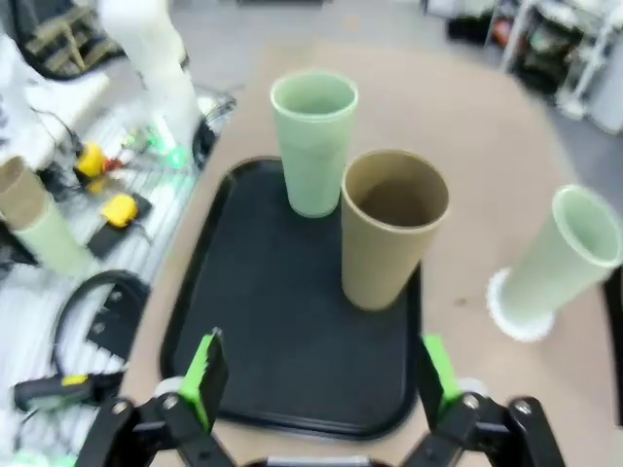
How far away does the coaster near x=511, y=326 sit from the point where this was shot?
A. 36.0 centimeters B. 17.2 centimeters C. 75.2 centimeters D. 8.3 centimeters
A
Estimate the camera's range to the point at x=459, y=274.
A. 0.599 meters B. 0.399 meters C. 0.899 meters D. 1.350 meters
B
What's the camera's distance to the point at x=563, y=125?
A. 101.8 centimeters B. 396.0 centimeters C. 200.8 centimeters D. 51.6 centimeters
C
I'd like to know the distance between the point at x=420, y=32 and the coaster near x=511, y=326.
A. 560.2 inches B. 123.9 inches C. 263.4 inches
B
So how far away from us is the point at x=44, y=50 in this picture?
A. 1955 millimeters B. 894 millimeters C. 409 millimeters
A
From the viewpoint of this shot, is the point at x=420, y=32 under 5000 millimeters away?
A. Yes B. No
A
